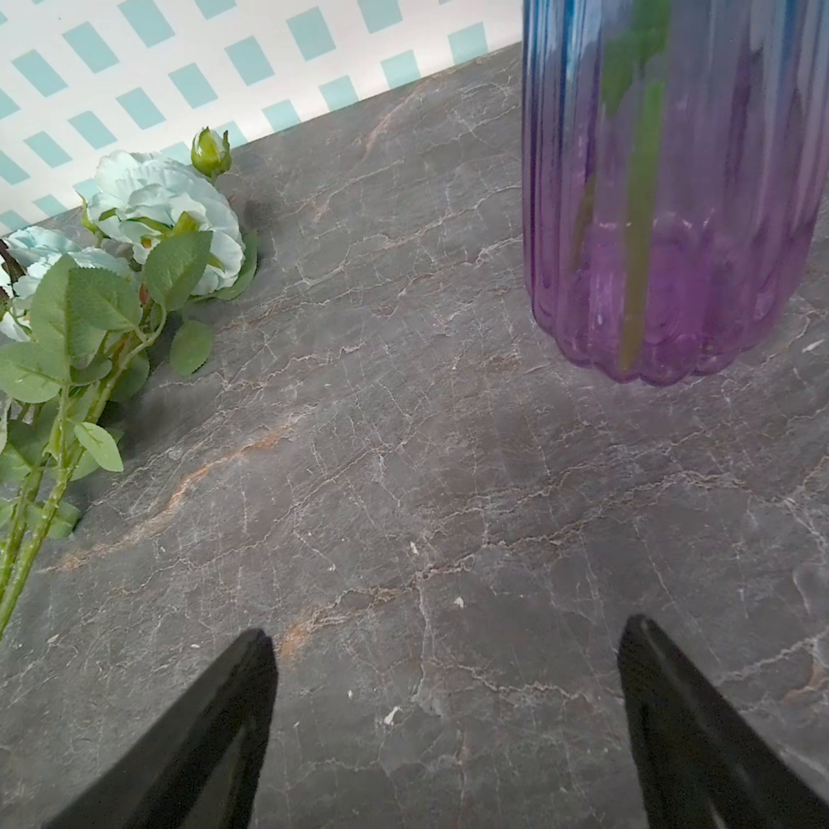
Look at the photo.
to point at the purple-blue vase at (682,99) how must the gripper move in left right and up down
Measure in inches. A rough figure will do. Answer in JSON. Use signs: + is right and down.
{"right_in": 3, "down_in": -4}
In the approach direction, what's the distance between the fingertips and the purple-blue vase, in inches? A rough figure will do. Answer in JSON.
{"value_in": 3}
